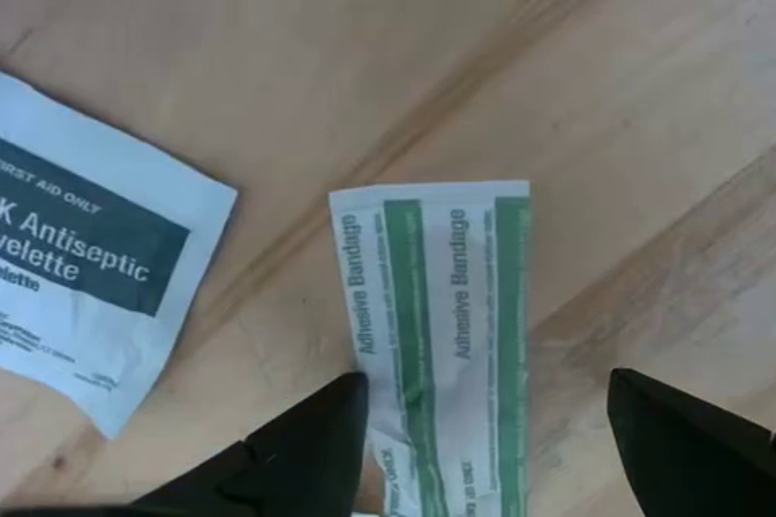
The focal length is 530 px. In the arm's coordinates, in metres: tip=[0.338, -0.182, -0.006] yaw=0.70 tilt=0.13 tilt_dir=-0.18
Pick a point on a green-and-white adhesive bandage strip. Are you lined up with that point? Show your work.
Green-and-white adhesive bandage strip: pixel (446, 339)
Going straight down, the gripper lands at: (482, 389)
Error right in the image ~ -0.007 m
Error up in the image ~ 0.013 m
Image right, in the arm's axes = (cos(yaw), sin(yaw)) = (cos(0.70), sin(0.70)) = (0.765, 0.644)
Image up, in the arm's axes = (-sin(yaw), cos(yaw)) = (-0.644, 0.765)
Move = error right * image right + error up * image up = -0.007 * (0.765, 0.644) + 0.013 * (-0.644, 0.765) = (-0.014, 0.005) m
New position = tip + move = (0.338, -0.182) + (-0.014, 0.005) = (0.324, -0.177) m
Distance to move = sqrt((-0.014)**2 + 0.005**2) = 0.015 m
Lined up (within 0.02 m)? 0.015 < 0.02, so yes
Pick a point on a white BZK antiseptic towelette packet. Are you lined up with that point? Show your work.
White BZK antiseptic towelette packet: pixel (51, 243)
Going straight down, the gripper lands at: (482, 389)
Error right in the image ~ -0.075 m
Error up in the image ~ 0.035 m
Image right, in the arm's axes = (cos(yaw), sin(yaw)) = (cos(0.70), sin(0.70)) = (0.765, 0.644)
Image up, in the arm's axes = (-sin(yaw), cos(yaw)) = (-0.644, 0.765)
Move = error right * image right + error up * image up = -0.075 * (0.765, 0.644) + 0.035 * (-0.644, 0.765) = (-0.080, -0.022) m
New position = tip + move = (0.338, -0.182) + (-0.080, -0.022) = (0.258, -0.204) m
Distance to move = sqrt((-0.080)**2 + (-0.022)**2) = 0.083 m
Lined up (within 0.02 m)? 0.083 >= 0.02, so no
